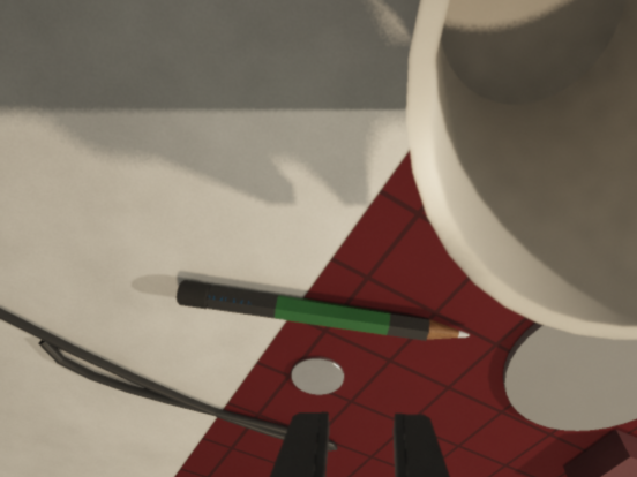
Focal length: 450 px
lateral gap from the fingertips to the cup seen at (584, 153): 58 millimeters to the right
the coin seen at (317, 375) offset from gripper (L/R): 23 millimeters to the left
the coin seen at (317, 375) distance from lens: 219 millimeters
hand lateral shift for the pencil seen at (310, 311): 22 millimeters to the left
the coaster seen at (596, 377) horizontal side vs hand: right
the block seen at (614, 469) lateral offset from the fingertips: 131 millimeters to the right
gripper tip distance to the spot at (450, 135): 73 millimeters
